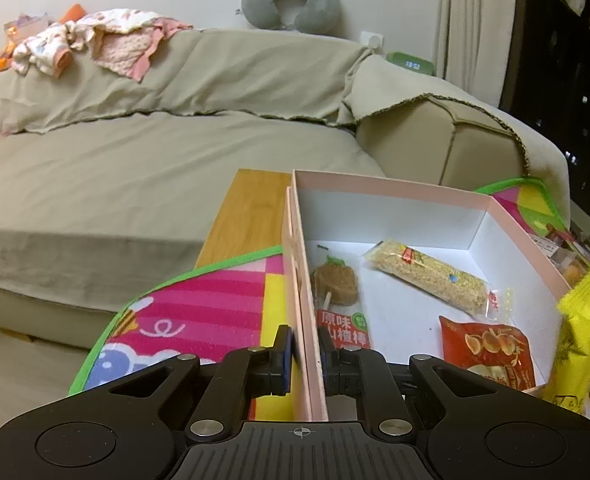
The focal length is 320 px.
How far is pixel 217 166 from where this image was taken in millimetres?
574

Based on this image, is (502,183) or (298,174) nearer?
(298,174)

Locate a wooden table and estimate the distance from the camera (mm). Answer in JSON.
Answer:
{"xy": [248, 205], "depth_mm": 346}

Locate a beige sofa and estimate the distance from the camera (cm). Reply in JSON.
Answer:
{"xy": [128, 167], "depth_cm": 55.3}

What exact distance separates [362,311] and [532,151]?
0.397m

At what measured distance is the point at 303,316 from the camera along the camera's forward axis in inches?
5.38

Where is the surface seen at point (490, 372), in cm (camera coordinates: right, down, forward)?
(12.6, 8.4, 16.6)

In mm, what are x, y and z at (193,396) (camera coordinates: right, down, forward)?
(-27, 40, 74)

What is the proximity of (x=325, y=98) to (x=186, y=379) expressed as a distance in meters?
0.961

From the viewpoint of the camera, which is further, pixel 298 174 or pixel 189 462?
pixel 298 174

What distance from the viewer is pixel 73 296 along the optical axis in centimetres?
49.9

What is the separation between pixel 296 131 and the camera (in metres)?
0.797

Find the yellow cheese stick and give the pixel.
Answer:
(580, 338)

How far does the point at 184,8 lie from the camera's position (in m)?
0.869

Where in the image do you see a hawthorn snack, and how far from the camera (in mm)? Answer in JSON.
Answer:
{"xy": [338, 300], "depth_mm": 220}

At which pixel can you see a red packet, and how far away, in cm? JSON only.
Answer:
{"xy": [488, 351], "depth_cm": 17.8}

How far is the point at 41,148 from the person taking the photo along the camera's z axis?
642mm

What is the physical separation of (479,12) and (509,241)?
796mm

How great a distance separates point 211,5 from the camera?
86.9 cm

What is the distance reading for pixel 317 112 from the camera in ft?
3.032

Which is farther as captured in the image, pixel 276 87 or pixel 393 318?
pixel 276 87

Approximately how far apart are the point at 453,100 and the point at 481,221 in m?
0.264

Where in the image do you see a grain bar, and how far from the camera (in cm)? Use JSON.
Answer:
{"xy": [428, 278], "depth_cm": 23.6}
